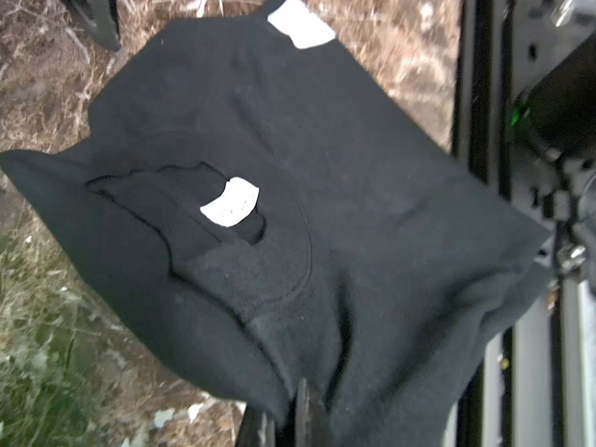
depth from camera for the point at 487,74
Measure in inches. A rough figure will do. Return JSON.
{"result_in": 10}
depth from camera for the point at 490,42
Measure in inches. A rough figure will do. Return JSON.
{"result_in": 10}
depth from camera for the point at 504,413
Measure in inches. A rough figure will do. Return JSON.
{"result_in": 8}
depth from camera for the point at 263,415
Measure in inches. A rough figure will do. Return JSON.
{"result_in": 3}
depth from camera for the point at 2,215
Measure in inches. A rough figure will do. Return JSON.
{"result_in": 8}
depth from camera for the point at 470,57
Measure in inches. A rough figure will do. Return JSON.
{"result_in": 10}
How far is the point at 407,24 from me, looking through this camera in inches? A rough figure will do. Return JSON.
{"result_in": 10}
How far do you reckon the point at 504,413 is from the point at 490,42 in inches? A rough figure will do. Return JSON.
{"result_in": 10}
